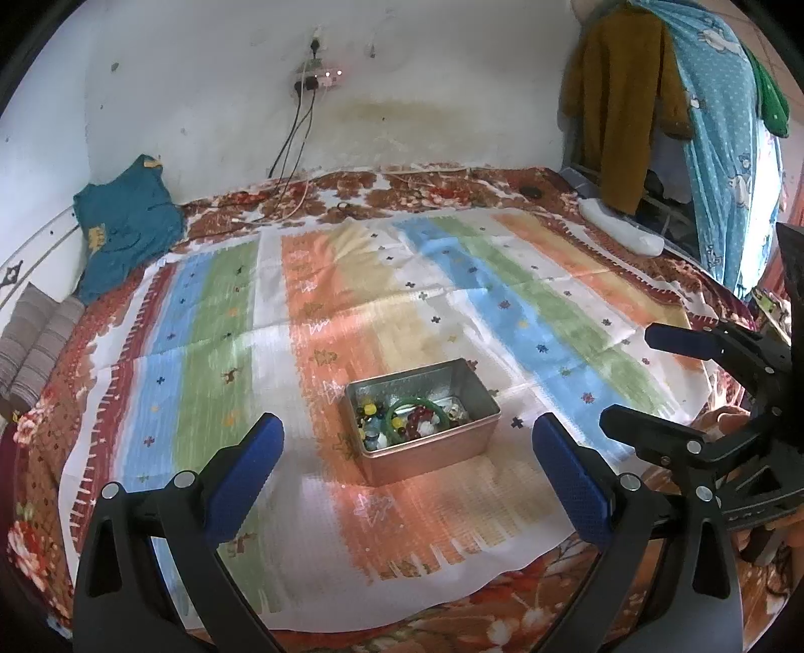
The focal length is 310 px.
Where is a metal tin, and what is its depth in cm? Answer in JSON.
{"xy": [442, 447], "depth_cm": 28.2}
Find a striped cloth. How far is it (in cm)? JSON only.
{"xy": [211, 322], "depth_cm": 46.9}
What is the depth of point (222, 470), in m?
0.073
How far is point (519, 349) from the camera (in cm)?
46.5
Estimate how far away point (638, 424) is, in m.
0.099
